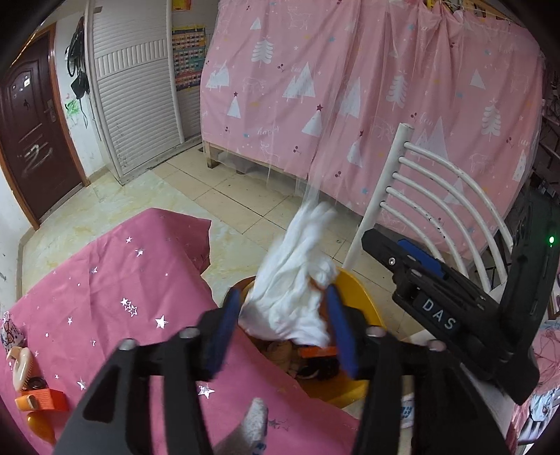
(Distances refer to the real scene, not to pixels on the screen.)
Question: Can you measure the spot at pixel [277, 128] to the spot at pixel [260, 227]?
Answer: 60.0cm

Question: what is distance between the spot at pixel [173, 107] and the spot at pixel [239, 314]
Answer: 216.6cm

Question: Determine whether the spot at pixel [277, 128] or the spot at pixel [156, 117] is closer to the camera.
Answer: the spot at pixel [277, 128]

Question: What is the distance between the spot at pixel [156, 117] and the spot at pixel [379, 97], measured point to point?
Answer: 179.4cm

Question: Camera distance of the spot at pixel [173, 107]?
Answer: 155.4cm

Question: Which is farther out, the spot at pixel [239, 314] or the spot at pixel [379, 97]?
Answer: the spot at pixel [379, 97]

